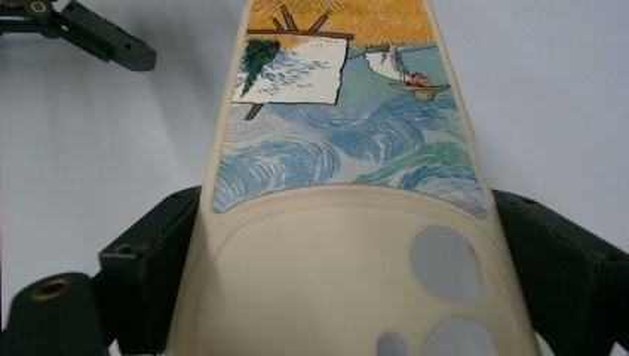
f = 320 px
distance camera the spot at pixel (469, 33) 0.246 meters
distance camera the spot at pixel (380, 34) 0.107 meters
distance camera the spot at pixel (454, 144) 0.085 meters
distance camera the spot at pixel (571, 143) 0.201 meters
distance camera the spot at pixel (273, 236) 0.071 meters
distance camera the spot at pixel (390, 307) 0.065 meters
